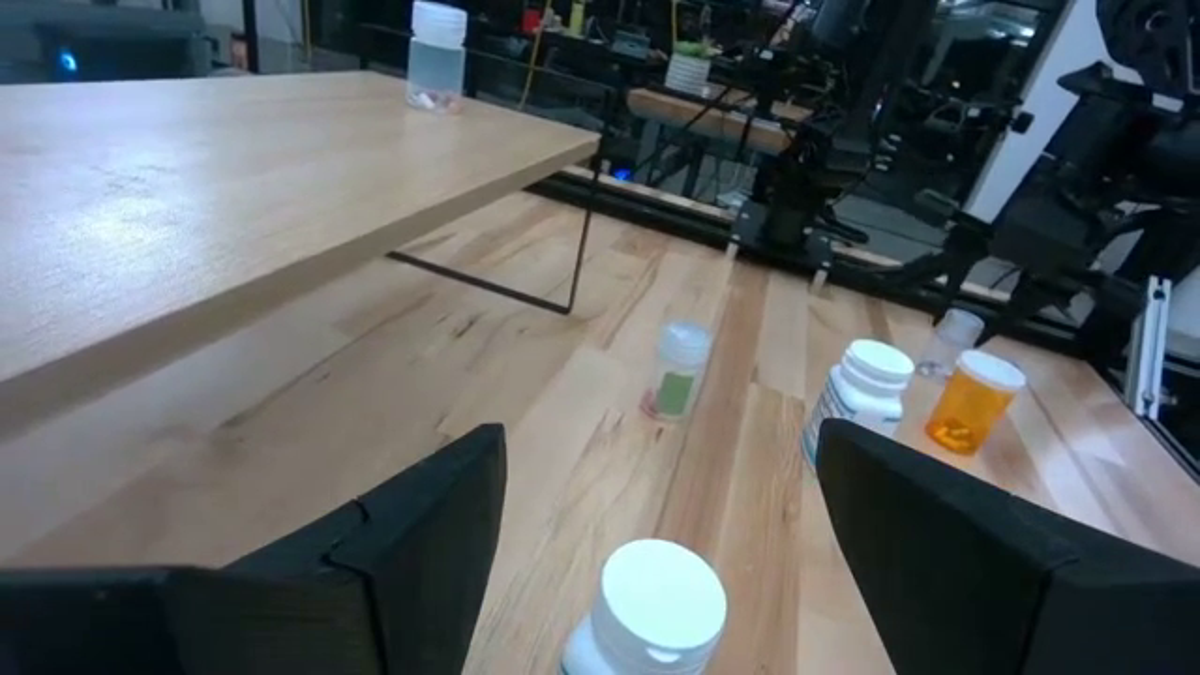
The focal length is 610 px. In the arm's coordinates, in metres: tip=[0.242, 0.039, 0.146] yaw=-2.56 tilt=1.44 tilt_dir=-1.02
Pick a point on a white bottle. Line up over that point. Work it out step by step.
White bottle: at (439, 64)
Going straight down, the gripper lands: below the image
Error right in the image ≈ -0.124 m
Error up in the image ≈ 0.329 m
Image right, in the arm's axes = (cos(yaw), sin(yaw)) = (cos(-2.56), sin(-2.56)) = (-0.836, -0.549)
Image up, in the arm's axes = (-sin(yaw), cos(yaw)) = (0.549, -0.836)
Move = error right * image right + error up * image up = -0.124 * (-0.836, -0.549) + 0.329 * (0.549, -0.836) = (0.284, -0.207) m
Target = tip + move = (0.242, 0.039) + (0.284, -0.207) = (0.526, -0.168) m
Length of the move = sqrt(0.284^2 + (-0.207)^2) = 0.351 m
Lined up before the move (within 0.02 m)? 0.351 >= 0.02, so no
